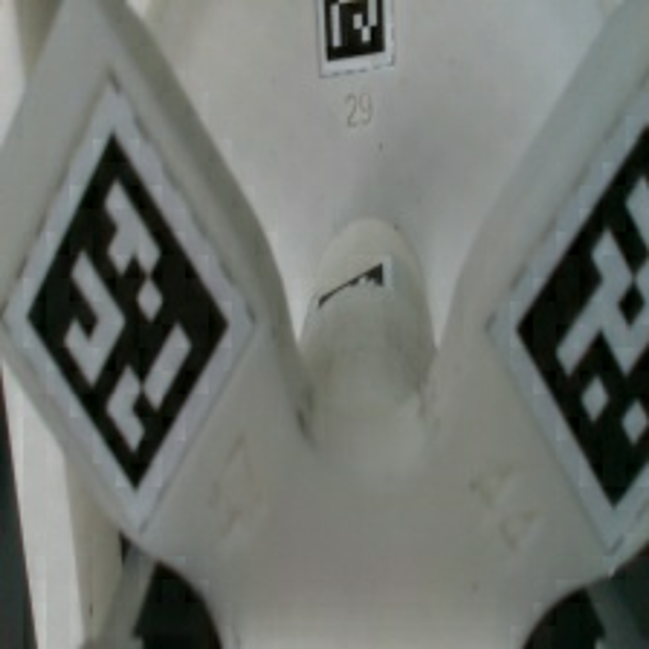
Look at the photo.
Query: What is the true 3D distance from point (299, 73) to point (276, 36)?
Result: 11 millimeters.
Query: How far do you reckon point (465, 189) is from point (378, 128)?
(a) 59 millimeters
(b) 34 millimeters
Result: b
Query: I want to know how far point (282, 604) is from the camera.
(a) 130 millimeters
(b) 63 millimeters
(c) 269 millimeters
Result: b
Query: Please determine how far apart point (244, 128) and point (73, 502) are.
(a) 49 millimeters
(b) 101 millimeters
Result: b
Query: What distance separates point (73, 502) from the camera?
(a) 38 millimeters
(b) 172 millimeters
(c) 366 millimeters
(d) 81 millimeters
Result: b
